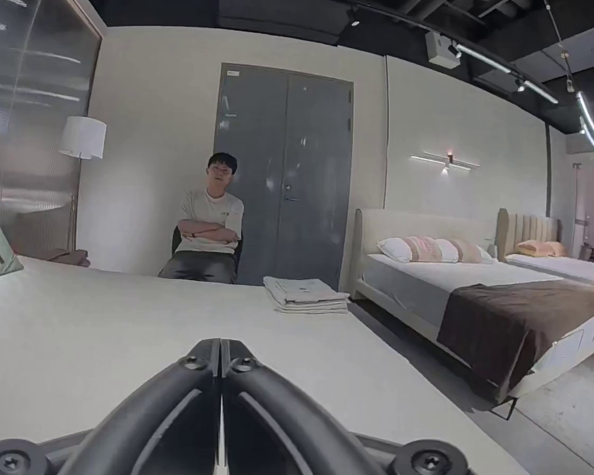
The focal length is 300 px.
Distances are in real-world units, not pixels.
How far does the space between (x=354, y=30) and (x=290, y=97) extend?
1274 mm

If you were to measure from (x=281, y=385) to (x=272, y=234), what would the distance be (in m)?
2.909

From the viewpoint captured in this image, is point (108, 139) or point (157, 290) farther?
point (108, 139)

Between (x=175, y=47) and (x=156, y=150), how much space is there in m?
1.149

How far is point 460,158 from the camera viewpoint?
11.426 ft

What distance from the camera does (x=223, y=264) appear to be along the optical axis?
5.480ft

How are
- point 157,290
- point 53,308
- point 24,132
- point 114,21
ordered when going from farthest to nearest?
point 114,21
point 24,132
point 157,290
point 53,308

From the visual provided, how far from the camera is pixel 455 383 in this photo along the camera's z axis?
148.1cm

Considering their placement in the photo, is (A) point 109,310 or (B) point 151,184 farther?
(B) point 151,184

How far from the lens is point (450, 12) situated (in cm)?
304.3

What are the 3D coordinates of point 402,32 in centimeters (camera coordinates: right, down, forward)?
(150.5, -253.3, 316.1)

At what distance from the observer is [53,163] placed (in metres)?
1.876

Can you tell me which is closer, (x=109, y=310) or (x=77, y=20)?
(x=109, y=310)

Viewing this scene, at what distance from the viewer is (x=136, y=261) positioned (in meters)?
2.594

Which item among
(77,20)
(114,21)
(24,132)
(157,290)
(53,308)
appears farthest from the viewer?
(114,21)

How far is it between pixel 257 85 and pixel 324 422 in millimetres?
3149

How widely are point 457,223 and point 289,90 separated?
8.025ft

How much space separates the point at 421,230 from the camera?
3.150m

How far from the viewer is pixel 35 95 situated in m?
1.424

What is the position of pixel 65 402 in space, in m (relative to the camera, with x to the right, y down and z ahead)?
(-0.387, 0.311, 0.369)

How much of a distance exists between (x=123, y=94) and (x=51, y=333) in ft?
8.929

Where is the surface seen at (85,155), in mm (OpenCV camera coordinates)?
(-1586, -621, 1818)

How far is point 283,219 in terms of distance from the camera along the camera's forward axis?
299.6 centimetres
